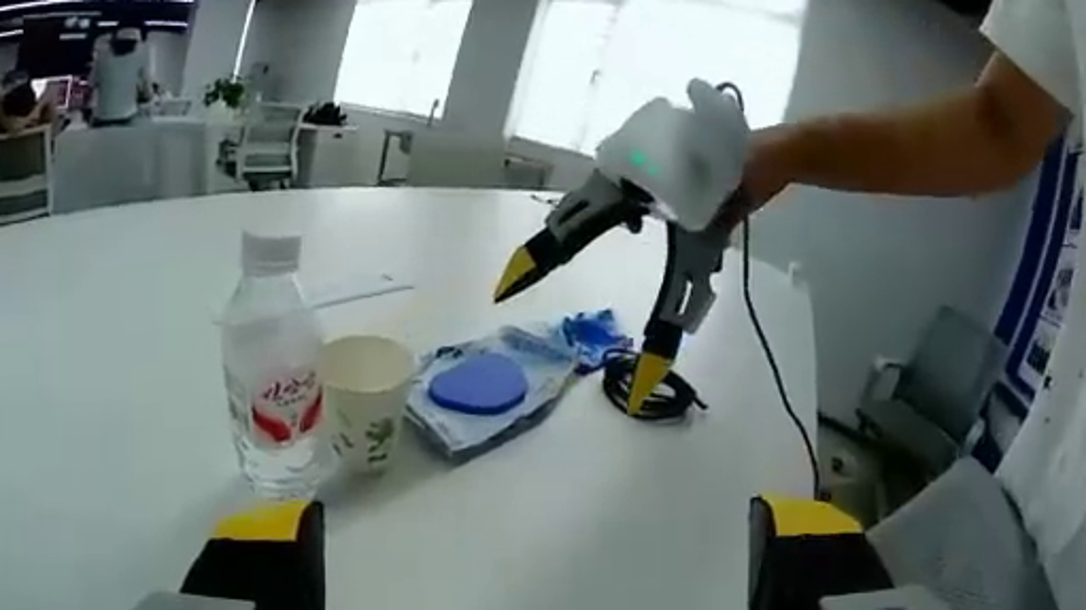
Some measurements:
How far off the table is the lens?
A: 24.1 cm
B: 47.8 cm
A
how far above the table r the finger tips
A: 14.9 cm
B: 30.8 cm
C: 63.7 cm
A
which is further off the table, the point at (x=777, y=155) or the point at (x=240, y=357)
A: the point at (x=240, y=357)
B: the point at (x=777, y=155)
B
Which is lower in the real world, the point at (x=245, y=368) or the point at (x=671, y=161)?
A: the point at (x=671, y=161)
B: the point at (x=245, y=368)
B
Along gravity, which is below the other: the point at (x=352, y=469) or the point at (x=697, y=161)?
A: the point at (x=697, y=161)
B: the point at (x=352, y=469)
B
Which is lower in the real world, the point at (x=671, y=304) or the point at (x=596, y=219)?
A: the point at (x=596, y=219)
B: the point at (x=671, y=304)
B
